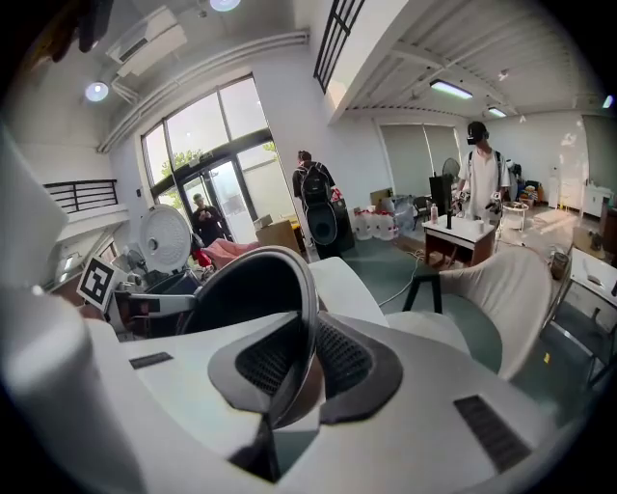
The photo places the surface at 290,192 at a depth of 298 centimetres.
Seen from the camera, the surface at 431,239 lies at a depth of 129 centimetres.
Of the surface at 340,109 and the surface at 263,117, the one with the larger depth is the surface at 263,117.
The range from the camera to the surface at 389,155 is 290 centimetres.
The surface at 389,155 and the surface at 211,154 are 412 centimetres apart.
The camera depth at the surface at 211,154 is 266 centimetres.
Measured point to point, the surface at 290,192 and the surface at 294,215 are 55 centimetres apart.
